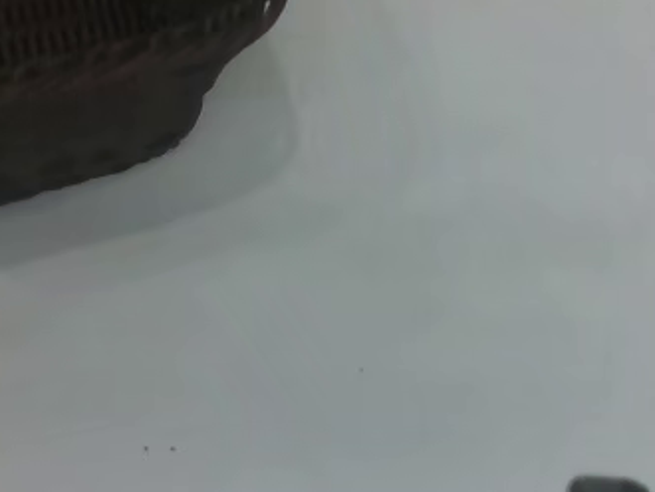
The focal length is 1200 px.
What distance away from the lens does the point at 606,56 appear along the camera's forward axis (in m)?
0.553

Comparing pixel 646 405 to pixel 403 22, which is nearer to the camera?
pixel 646 405

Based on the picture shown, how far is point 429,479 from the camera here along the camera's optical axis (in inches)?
17.36

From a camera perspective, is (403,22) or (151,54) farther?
(403,22)

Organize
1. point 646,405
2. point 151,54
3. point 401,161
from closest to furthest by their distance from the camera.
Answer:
point 151,54 < point 646,405 < point 401,161

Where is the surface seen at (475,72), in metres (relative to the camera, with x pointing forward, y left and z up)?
(0.543, -0.066, 0.078)

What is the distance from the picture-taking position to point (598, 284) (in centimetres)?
48.9

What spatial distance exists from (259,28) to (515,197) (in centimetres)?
14.4

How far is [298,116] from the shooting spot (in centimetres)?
52.4

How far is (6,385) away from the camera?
449mm

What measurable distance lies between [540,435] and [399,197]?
0.116 metres

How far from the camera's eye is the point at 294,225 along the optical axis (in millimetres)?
494

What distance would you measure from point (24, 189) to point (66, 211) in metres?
0.020

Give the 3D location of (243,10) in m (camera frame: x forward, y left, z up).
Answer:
(0.419, 0.029, 0.082)

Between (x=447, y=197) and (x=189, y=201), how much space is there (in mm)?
108

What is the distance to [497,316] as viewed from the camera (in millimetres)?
478

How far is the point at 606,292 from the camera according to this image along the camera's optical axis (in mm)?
488

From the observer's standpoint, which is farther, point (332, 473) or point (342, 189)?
point (342, 189)

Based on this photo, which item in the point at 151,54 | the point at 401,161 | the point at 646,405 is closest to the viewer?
the point at 151,54

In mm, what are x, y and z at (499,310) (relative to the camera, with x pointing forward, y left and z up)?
(480, -68, -26)

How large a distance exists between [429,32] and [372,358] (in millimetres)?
169

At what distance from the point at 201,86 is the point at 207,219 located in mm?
63

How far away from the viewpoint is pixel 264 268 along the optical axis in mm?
482
